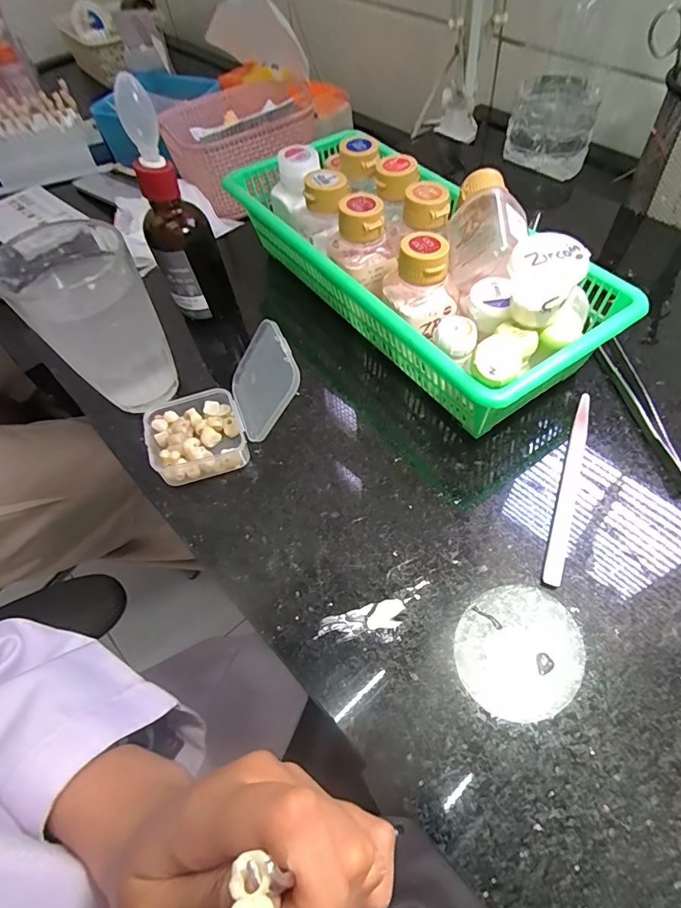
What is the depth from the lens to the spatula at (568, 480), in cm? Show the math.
Opposite edges: (585, 393), (550, 588)
Physical size across the line of sight ≈ 11.6 cm
Size in the image = √((585 - 550)² + (588 - 393)²) = 198 px
Focal length ≈ 440 px
Distance = focal length · physical size / size in the image = 440 · 11.6 / 198 = 25.8 cm
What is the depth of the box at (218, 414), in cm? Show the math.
Opposite edges: (153, 470), (294, 357)
Physical size across the line of sight ≈ 10.6 cm
Size in the image = √((294 - 153)² + (470 - 357)²) = 181 px
Distance = focal length · physical size / size in the image = 440 · 10.6 / 181 = 25.8 cm
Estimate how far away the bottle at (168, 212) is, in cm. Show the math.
Opposite edges: (114, 83), (225, 318)
Physical size across the line of sight ≈ 17.2 cm
Size in the image = √((225 - 114)² + (318 - 83)²) = 260 px
Distance = focal length · physical size / size in the image = 440 · 17.2 / 260 = 29.1 cm
